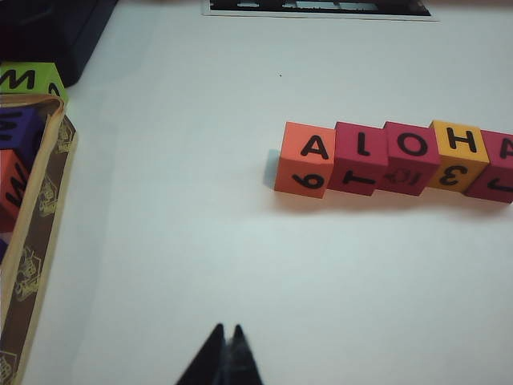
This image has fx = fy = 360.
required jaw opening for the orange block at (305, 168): 0.050 m
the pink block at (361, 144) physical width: 0.050 m
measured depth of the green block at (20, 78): 0.370 m
